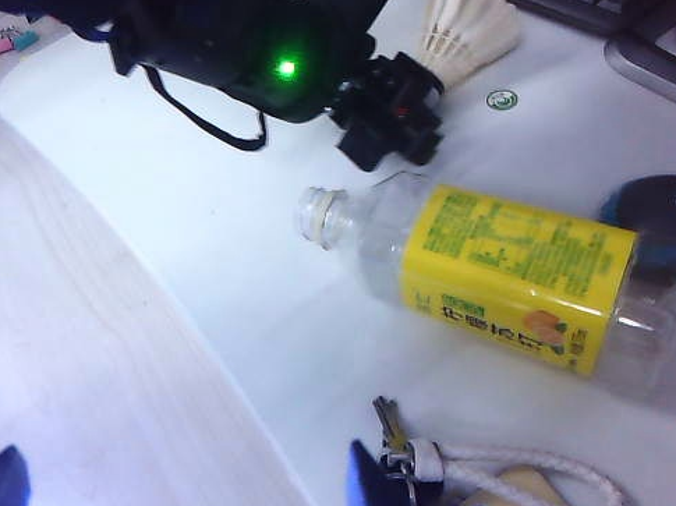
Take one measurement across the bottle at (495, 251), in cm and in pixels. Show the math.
Actual span ≈ 6.1 cm
Opposite edges: (465, 329), (514, 203)
Span in pixels = √((514 - 465)² + (329 - 203)²) = 135 px
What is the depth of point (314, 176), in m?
0.405
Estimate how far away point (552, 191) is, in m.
0.353
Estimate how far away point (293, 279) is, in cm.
35.8
